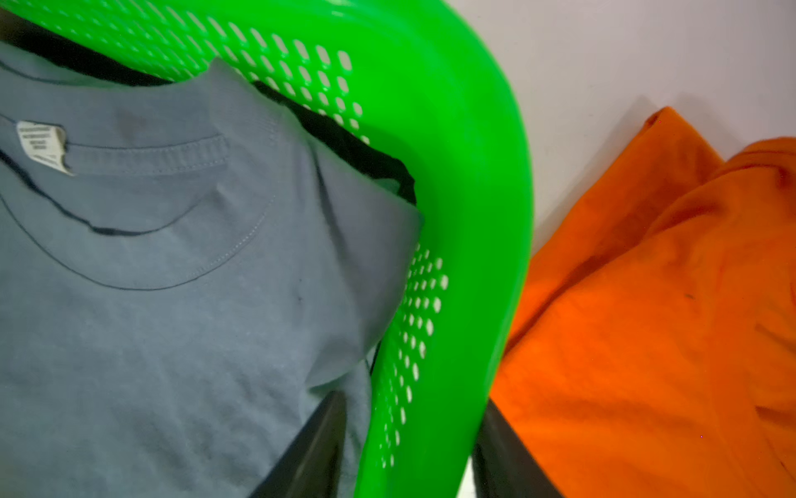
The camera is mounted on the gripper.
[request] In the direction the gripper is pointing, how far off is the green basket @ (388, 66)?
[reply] about 0.035 m
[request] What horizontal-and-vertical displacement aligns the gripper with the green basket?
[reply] left 0.005 m / up 0.096 m
